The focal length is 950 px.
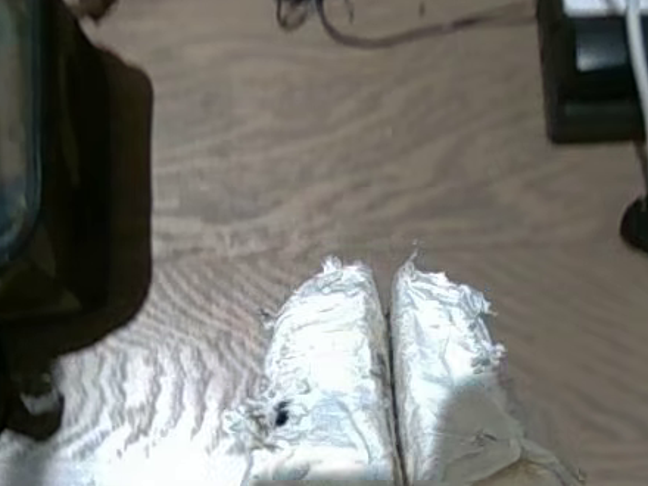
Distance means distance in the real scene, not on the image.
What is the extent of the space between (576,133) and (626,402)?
183 millimetres

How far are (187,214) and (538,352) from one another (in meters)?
0.256

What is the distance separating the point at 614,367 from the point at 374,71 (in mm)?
262

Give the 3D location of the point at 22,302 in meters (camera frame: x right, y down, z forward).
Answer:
(-0.172, 0.035, 0.539)

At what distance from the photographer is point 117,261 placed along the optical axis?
65.3 centimetres

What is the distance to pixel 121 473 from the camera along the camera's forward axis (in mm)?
616

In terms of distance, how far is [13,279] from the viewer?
49.8cm

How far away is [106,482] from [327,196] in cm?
24.5

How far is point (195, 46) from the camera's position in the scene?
0.692 m

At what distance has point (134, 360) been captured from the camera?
63.5 centimetres

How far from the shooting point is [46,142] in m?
0.504

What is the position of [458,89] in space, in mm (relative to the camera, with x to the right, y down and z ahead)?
(93, -105, 683)

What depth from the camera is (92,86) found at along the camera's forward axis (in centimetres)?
64.7

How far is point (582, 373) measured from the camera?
2.068 ft

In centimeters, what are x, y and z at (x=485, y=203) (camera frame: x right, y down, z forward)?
(11.0, -2.5, 66.2)

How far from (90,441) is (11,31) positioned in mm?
268

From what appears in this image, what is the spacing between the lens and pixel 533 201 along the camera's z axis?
66.2cm

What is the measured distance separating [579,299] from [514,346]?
55 millimetres
